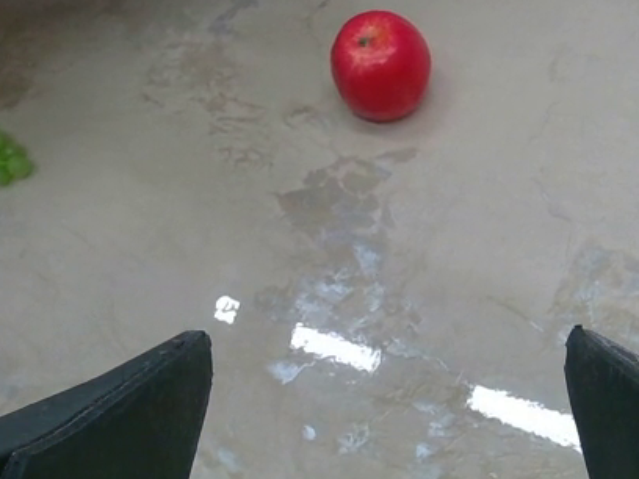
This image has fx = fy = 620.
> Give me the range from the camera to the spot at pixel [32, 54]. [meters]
It's about 0.656 meters away.
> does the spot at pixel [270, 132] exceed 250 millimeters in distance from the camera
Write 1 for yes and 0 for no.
1
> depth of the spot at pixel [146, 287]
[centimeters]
Looks like 49.8 centimeters.
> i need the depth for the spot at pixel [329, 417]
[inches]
I'd say 16.2 inches.
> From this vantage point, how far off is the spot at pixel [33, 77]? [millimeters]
It's about 639 millimeters away.
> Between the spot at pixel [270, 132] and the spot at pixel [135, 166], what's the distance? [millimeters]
Roughly 122 millimeters.
